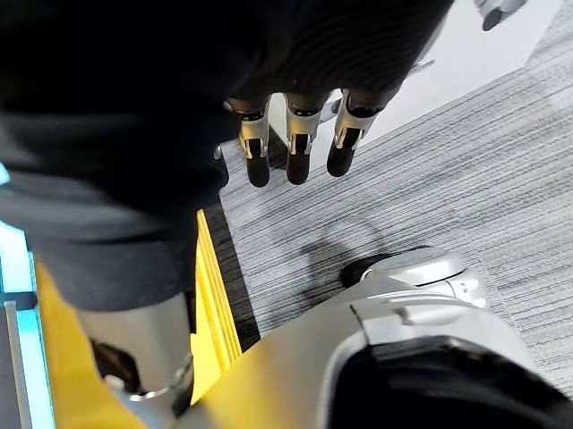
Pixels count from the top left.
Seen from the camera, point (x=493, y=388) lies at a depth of 80mm.
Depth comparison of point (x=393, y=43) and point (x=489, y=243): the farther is point (x=489, y=243).
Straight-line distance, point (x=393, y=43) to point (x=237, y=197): 649mm.
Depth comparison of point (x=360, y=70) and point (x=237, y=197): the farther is point (x=237, y=197).
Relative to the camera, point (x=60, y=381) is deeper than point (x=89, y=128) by 490mm.
